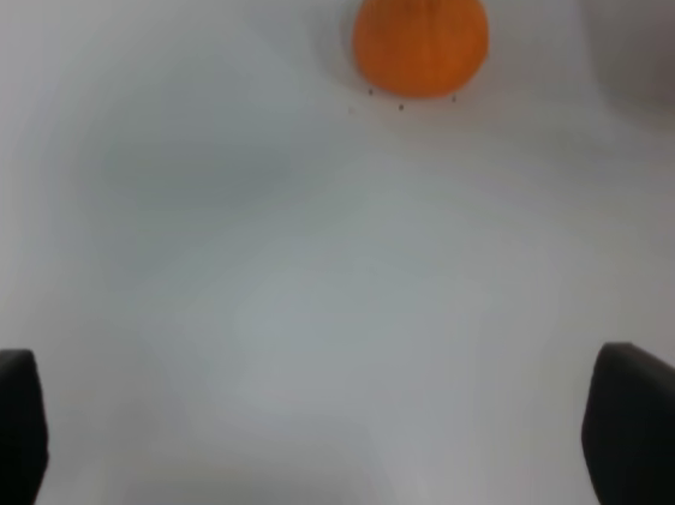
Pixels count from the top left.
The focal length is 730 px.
Vertically, in the tool's frame, how far is it from the tool tip's line to the orange, in inches?
Answer:
Up by 0.6 inches.
Along the approach direction, how far must the gripper still advance to reach the orange, in inches?
Answer:
12.6 inches.
I'm aiming for the orange: left or right from here?
Answer:
Right.
